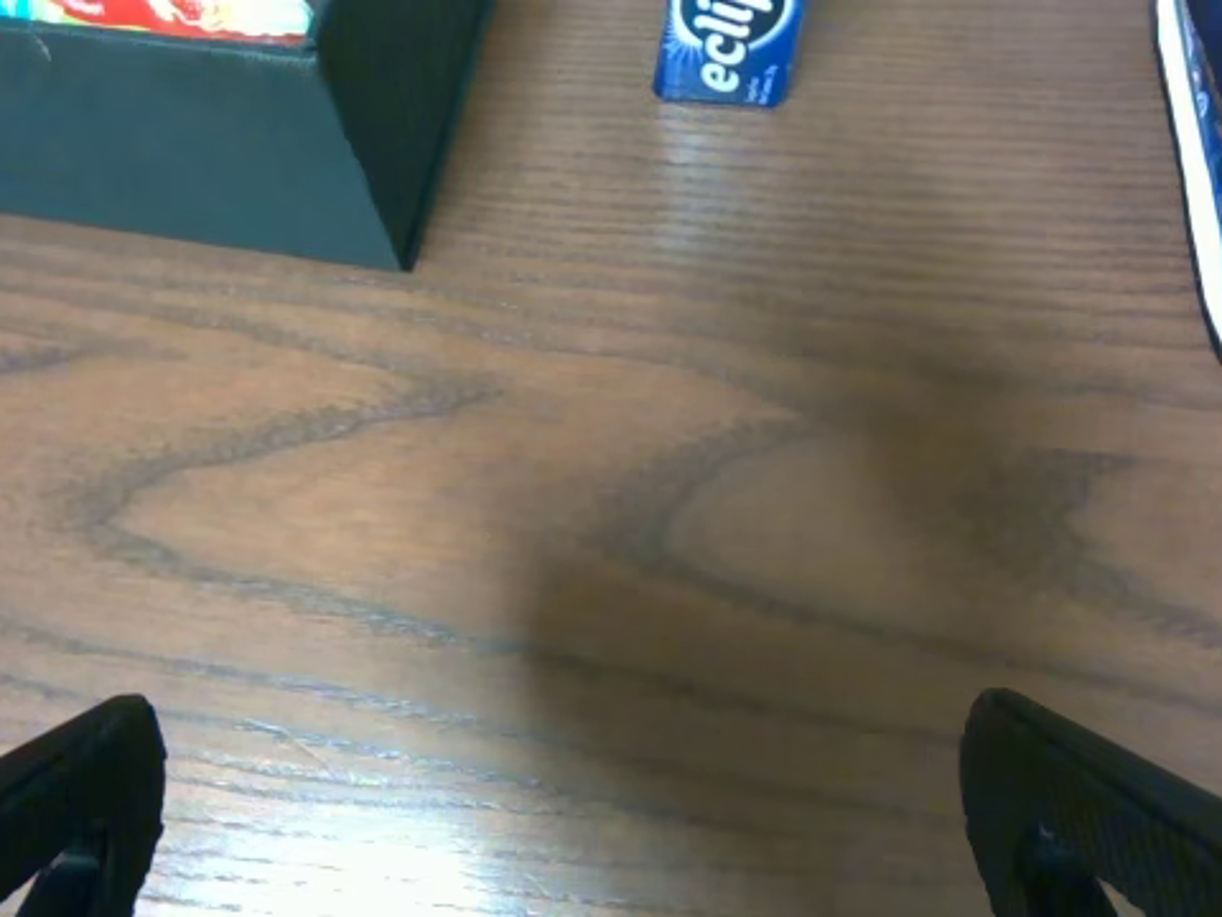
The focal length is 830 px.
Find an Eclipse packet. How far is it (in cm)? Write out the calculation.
Pixel: (719, 52)
Edge pixels: (662, 46), (794, 54)
Size in the image = √((794 − 662)² + (54 − 46)²) = 132 px
Real size ≈ 3.6 cm
Depth = focal length × real size / size in the image = 830 × 3.6 / 132 = 22.6 cm
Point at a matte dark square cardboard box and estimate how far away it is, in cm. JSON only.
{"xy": [238, 143], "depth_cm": 18.9}
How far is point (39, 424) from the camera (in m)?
0.221
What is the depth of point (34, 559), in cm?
20.8
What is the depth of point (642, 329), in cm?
21.9
